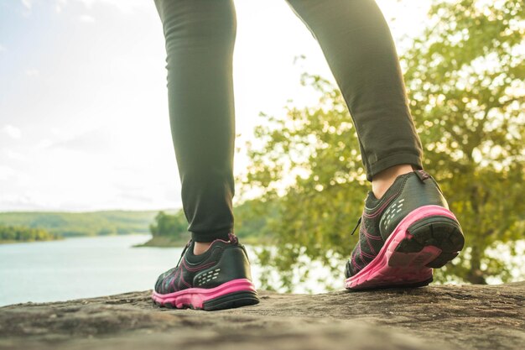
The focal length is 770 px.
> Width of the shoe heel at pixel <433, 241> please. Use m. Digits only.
0.068
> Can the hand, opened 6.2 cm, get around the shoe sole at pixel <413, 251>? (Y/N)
N
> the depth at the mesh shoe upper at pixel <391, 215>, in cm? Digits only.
104.3
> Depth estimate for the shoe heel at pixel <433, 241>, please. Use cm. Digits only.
100.0
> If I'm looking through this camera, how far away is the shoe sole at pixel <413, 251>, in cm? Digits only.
101.6
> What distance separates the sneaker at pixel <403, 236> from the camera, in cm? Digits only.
100.1
